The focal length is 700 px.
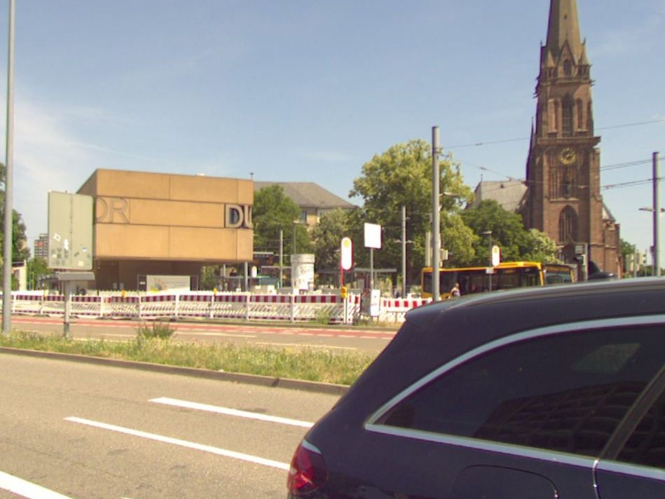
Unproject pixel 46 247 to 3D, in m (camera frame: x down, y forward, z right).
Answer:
(-0.04, 14.09, -6.08)

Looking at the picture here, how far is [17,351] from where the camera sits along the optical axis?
13.0 m

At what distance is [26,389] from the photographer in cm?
911

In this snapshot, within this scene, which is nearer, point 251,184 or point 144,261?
point 144,261

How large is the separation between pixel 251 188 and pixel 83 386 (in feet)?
105

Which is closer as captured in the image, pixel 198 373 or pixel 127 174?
pixel 198 373

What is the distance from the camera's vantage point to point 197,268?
43.2m

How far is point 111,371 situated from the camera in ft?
36.4

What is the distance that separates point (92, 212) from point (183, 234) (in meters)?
23.8

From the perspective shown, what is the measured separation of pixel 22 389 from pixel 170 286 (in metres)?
30.5

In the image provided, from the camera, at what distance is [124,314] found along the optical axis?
99.8ft

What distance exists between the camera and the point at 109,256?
36.8 metres

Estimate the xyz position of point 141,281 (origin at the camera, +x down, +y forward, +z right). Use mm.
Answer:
(1827, 41062, -11775)

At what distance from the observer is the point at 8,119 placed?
15.9m

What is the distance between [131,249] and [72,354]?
26.0 meters

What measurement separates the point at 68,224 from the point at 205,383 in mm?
6624

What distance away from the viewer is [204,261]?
3936cm

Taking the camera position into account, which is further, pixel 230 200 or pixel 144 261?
pixel 230 200

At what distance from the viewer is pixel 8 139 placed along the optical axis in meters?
15.8

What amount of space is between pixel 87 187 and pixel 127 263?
5.02 meters

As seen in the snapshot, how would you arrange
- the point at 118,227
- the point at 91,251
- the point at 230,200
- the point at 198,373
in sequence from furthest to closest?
the point at 230,200 → the point at 118,227 → the point at 91,251 → the point at 198,373

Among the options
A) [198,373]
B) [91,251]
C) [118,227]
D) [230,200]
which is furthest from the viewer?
[230,200]

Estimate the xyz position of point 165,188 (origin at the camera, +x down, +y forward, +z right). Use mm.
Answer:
(-3335, 38523, -9618)
